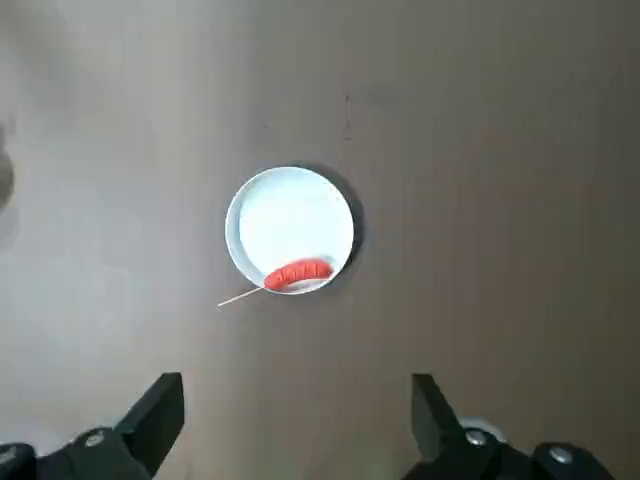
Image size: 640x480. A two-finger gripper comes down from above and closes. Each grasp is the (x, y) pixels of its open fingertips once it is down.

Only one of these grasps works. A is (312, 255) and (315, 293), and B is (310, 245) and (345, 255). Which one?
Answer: A

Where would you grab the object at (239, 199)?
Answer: [[293, 301], [295, 250]]

